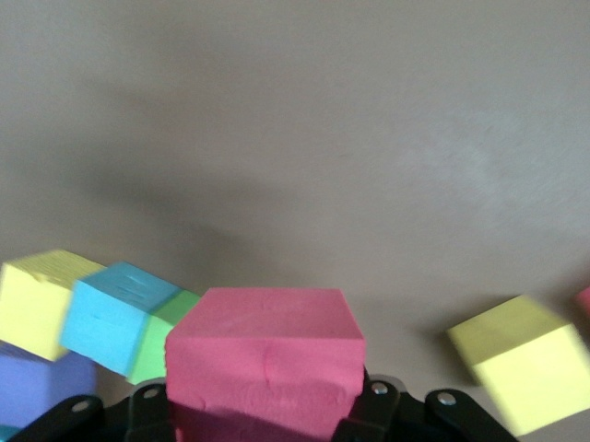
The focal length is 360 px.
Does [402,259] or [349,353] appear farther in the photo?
[402,259]

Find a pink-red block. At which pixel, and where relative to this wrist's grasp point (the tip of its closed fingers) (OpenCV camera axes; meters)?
(265,369), offset (0.001, -0.016, -0.057)

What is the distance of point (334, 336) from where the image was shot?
10.9 cm

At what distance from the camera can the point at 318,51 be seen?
0.281m

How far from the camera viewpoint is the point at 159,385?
11.6cm

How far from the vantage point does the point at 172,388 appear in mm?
107

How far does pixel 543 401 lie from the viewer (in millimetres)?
236

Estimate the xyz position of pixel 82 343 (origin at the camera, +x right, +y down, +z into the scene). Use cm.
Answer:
(-16.6, 9.3, 27.3)

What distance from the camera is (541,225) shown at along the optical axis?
0.279 meters

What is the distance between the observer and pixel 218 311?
0.430ft

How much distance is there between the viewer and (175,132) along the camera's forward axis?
30.4cm

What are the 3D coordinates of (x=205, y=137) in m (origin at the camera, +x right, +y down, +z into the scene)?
(-0.078, -0.072, 0.301)

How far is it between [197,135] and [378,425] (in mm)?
268

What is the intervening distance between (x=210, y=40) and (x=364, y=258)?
0.220 meters

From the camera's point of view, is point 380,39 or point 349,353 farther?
point 380,39

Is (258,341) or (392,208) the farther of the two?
(392,208)

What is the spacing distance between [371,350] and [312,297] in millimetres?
185

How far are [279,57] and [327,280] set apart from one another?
0.187 meters
